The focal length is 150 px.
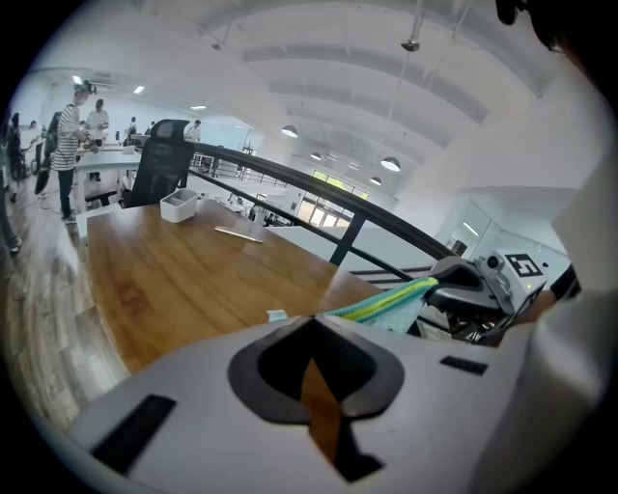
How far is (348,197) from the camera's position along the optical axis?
1.968 ft

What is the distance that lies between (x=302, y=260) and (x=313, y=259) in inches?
2.51

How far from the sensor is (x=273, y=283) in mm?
368

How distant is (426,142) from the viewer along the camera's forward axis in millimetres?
2802

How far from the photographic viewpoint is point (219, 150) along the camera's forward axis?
727mm

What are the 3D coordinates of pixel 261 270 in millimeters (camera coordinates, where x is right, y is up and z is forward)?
(-132, -74, 391)

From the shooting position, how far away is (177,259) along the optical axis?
28.7cm

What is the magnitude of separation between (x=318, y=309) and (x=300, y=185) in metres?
0.54

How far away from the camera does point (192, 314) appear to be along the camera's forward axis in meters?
0.21

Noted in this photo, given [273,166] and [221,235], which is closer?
[221,235]

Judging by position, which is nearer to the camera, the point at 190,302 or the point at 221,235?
the point at 190,302

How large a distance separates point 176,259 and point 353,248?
693 mm

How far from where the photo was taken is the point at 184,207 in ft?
1.36

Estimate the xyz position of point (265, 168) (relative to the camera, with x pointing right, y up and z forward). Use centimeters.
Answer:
(-22.5, 39.2, 68.3)

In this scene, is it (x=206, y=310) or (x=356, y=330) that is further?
(x=206, y=310)

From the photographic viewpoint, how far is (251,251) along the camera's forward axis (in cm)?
45.1

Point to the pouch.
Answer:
(386,303)

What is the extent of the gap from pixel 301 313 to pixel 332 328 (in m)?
0.26
